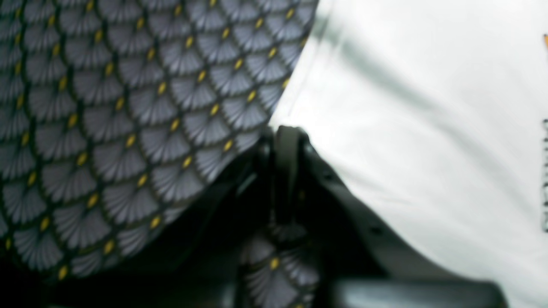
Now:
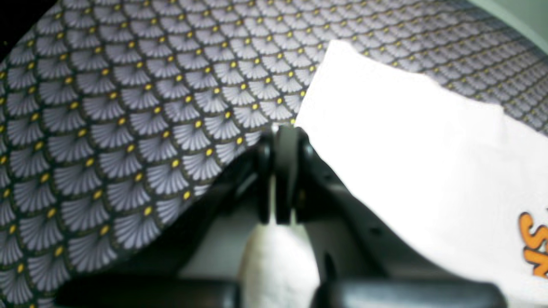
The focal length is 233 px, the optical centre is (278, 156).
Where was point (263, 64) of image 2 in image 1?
out of view
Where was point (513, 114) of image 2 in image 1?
out of view
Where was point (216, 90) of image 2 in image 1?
out of view
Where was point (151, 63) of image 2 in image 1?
out of view
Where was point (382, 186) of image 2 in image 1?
out of view
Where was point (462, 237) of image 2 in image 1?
[506, 34]
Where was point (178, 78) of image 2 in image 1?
out of view
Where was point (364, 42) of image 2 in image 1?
out of view
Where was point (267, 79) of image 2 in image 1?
out of view
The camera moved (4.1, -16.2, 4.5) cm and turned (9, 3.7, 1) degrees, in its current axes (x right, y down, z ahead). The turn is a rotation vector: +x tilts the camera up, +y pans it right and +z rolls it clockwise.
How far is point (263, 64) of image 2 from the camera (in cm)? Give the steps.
Same point in image 1: out of view, so can't triangulate
Estimated depth ≈ 25.4 cm
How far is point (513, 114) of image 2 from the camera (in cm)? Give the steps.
Same point in image 1: out of view, so can't triangulate
Estimated depth ≈ 29.9 cm
